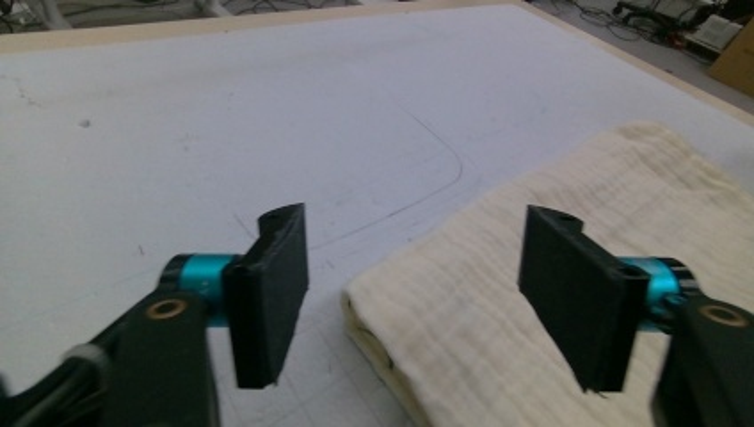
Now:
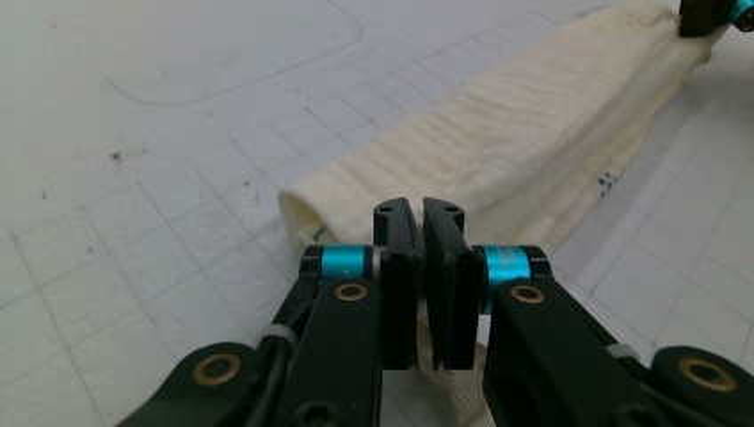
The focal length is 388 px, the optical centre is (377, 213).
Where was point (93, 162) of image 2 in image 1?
hidden
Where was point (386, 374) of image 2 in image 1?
out of view
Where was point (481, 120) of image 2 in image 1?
hidden
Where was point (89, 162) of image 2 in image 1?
hidden
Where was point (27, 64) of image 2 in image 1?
[166, 195]
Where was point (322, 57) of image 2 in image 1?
[428, 199]
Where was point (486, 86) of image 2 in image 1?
hidden
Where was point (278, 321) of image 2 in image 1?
on the gripper
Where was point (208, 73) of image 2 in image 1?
[326, 213]
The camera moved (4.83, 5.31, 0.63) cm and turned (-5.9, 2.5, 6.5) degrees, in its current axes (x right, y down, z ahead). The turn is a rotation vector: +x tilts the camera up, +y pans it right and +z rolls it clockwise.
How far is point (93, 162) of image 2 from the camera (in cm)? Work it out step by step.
In image 1: hidden, so can't triangulate
Depth ≈ 14.9 cm
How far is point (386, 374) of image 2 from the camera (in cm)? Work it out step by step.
In image 1: out of view, so can't triangulate
Depth ≈ 11.2 cm
